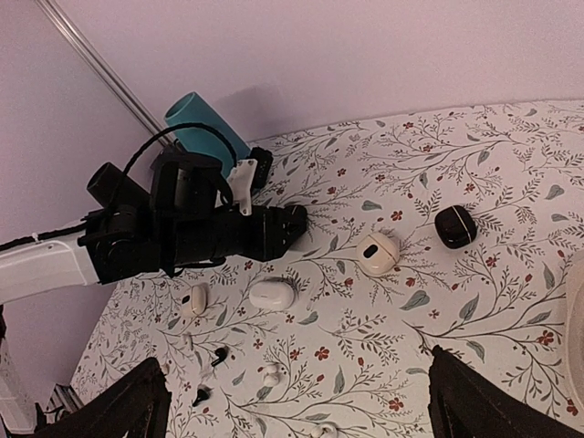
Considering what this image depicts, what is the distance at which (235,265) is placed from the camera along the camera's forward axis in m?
0.495

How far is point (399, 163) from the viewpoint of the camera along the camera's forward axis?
0.455 meters

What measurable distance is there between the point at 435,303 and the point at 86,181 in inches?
30.84

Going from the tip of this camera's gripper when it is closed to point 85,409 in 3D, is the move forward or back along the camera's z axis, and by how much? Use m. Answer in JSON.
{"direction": "back", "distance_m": 0.036}

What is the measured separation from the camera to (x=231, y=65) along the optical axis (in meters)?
0.570

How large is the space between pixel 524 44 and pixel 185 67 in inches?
25.65

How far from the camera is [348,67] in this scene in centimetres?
49.3

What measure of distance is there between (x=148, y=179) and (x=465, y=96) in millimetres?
802

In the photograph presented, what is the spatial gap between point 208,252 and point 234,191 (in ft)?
0.284

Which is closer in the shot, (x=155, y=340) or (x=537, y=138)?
(x=537, y=138)

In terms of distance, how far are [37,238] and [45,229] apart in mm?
438

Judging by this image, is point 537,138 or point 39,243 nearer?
point 39,243

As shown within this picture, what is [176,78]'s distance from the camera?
25.35 inches

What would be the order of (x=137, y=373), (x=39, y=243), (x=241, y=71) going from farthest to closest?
(x=241, y=71)
(x=39, y=243)
(x=137, y=373)

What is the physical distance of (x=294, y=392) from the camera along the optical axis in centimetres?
31.5

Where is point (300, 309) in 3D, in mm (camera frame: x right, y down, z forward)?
(9, 117, 384)

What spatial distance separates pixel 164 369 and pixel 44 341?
41.8 cm

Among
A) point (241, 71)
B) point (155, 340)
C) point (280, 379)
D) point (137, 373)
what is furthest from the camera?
point (241, 71)

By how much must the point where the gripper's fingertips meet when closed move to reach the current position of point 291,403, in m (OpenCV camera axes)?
(-0.003, 0.157, 0.214)

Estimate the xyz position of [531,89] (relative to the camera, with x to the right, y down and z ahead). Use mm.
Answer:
(388, -208, 374)

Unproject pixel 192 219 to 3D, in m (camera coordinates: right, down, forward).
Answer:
(-0.104, 0.002, 0.312)

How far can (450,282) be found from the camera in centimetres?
30.7

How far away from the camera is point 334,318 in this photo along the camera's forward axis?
0.353 m

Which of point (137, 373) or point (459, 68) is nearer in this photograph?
point (137, 373)

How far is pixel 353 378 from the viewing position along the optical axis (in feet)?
0.969

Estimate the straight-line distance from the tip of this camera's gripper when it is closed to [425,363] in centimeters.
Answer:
23.8

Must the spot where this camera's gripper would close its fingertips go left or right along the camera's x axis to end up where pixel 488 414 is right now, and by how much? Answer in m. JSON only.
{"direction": "right", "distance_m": 0.048}
